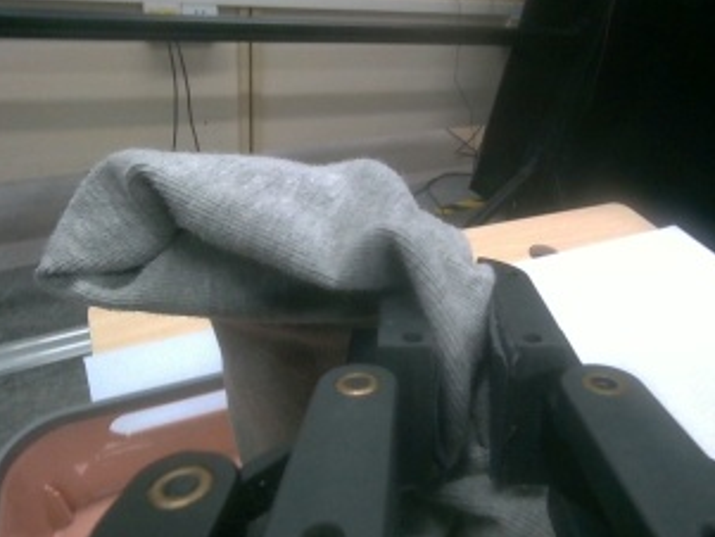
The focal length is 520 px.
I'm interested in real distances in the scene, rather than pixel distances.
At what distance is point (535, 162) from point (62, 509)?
1.680 meters

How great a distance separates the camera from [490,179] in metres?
1.846

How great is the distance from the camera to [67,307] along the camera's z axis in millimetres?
1370

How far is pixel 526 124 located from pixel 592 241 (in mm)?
1062

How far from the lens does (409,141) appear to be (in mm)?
2315

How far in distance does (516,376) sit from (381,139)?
72.28 inches

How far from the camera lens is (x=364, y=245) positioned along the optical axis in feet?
0.308

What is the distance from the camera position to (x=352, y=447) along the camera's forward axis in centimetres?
5.9

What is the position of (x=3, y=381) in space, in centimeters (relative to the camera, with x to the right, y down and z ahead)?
(-76.7, 24.6, 118.5)

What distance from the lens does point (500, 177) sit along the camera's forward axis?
1825 mm

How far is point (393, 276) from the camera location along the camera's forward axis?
9.5cm

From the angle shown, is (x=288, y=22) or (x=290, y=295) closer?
(x=290, y=295)

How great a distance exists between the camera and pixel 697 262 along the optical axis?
68.9cm

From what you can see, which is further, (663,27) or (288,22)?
(663,27)

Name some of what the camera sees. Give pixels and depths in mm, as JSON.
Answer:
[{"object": "cloth", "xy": [279, 229], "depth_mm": 95}]

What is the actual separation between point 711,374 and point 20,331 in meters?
1.413

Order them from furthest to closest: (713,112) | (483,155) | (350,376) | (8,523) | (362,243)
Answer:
(483,155), (713,112), (8,523), (362,243), (350,376)

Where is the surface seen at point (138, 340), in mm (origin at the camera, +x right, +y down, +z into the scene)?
(-202, 68, 498)
